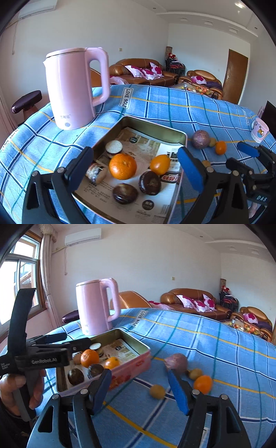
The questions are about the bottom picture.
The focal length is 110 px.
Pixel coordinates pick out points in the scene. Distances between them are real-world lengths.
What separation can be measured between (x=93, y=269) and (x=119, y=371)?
2.318 metres

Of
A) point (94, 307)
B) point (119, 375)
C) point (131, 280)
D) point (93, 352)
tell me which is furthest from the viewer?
point (131, 280)

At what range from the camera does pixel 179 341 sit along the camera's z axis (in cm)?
30.7

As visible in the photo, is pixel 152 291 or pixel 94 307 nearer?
pixel 94 307

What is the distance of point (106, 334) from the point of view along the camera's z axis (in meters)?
0.298

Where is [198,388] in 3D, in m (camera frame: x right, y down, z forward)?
(0.104, 0.080, 0.151)

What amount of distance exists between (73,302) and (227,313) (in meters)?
3.931

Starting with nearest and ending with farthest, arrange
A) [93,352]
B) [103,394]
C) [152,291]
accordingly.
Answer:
[103,394] < [93,352] < [152,291]

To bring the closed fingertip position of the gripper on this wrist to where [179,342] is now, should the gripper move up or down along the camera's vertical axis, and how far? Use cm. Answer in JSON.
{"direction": "up", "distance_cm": 3.6}

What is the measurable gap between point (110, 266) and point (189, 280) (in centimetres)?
215.1

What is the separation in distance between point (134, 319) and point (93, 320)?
169mm

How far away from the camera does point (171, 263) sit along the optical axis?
6.700 ft

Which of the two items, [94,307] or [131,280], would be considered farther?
[131,280]

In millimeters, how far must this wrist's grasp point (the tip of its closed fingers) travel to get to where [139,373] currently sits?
89

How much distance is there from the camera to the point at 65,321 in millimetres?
1459

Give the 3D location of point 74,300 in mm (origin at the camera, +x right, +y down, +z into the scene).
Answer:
(-1359, -892, 1805)

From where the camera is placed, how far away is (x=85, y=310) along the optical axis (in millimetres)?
352

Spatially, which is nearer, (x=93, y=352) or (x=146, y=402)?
(x=146, y=402)

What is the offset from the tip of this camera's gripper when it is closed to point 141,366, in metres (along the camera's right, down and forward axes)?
(0.003, 0.012, 0.079)

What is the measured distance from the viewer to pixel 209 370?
0.663 ft

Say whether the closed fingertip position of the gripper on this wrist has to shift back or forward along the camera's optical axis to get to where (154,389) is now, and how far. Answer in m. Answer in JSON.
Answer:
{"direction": "forward", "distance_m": 0.034}

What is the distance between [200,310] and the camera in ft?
6.490

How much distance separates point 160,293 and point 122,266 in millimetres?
1113

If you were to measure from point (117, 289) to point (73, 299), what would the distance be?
6.834 ft

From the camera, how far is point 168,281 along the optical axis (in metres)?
2.266

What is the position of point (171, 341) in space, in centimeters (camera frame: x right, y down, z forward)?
(10.0, -0.4, 31.7)

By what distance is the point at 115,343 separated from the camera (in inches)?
12.40
